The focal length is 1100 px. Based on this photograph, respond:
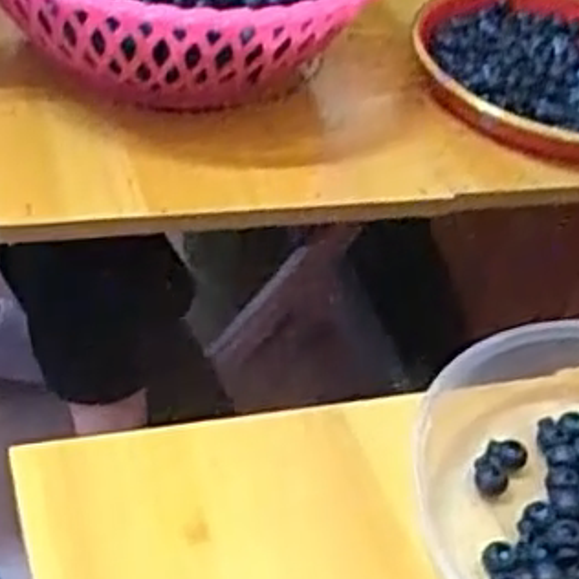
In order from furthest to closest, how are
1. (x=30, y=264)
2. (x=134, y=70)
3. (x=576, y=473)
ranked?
1. (x=30, y=264)
2. (x=134, y=70)
3. (x=576, y=473)

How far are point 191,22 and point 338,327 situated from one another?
1.411ft

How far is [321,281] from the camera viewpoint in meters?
1.013

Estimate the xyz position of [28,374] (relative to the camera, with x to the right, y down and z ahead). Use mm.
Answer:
(-287, 93, 1184)

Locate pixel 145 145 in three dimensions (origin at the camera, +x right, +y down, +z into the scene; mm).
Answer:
(-97, -97, 740)

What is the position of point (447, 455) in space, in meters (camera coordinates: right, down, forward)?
(0.077, 0.081, 0.546)

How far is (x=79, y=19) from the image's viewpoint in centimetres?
66.7

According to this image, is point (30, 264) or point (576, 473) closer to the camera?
point (576, 473)

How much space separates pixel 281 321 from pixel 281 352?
3.1cm

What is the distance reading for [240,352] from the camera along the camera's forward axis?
103.1cm

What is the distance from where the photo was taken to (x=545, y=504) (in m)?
0.523

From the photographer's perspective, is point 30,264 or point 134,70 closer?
point 134,70

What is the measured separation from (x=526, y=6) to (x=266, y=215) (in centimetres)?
36.7

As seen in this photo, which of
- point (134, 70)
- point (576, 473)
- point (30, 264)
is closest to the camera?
point (576, 473)

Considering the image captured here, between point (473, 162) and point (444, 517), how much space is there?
310 millimetres

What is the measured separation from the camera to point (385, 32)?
2.878 ft

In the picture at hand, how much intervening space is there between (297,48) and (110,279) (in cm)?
33.6

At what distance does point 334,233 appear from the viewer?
98.6 centimetres

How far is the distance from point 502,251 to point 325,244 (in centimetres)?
15.5

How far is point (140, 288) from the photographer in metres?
0.981

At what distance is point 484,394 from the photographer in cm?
58.8

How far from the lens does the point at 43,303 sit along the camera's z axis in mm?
980
